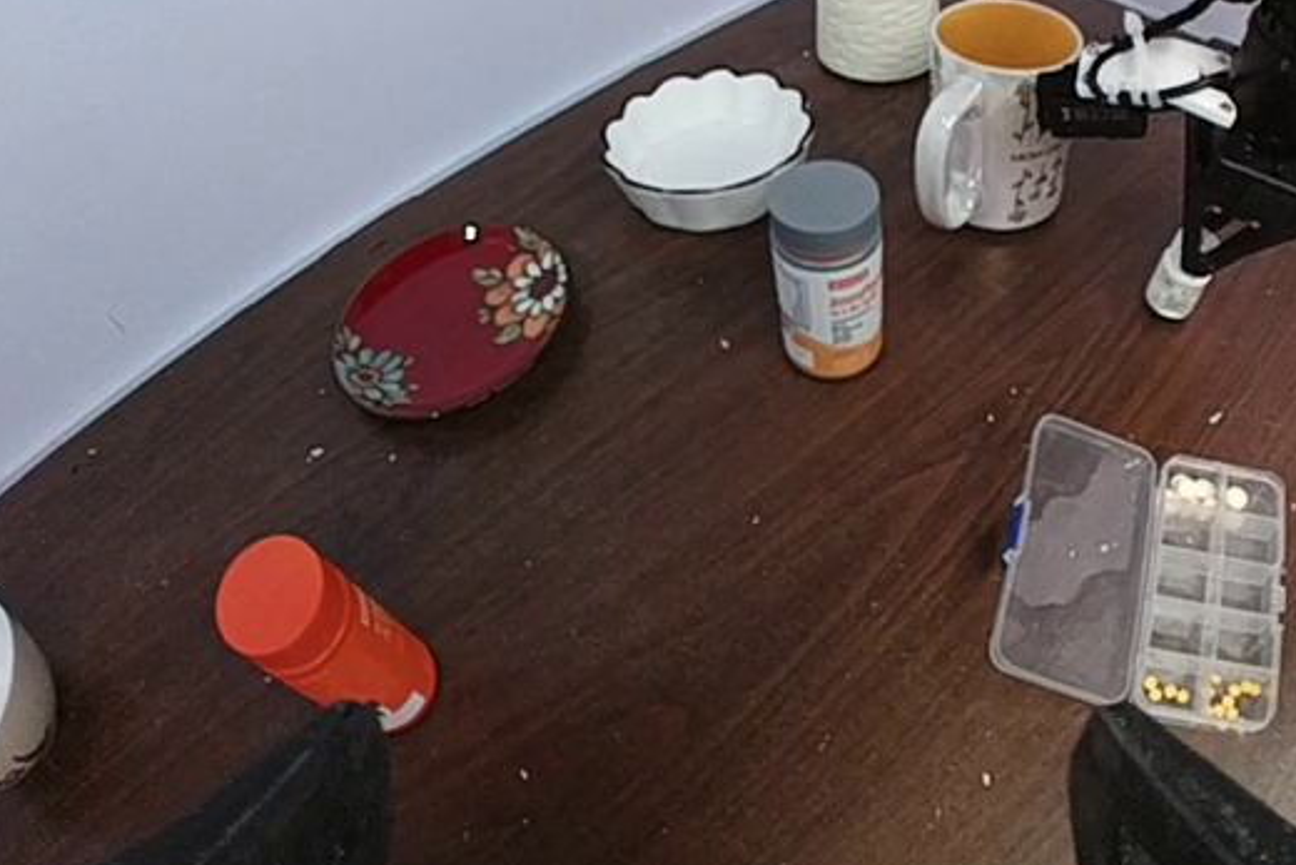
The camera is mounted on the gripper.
Measure the straight-line distance from the orange bottle @ (290, 609) to the scalloped white dish @ (694, 153). (Unit: m) Answer in JSON.
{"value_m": 0.401}
How wide is the scalloped white dish, so I know how far to open the claw? (Unit: m) Answer in JSON.
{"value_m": 0.133}
How far is the scalloped white dish from me, looking through this camera? (Unit: m) Answer in JSON.
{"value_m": 0.572}
What's the distance from my viewpoint to the box? (Unit: m) Answer in JSON.
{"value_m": 0.328}
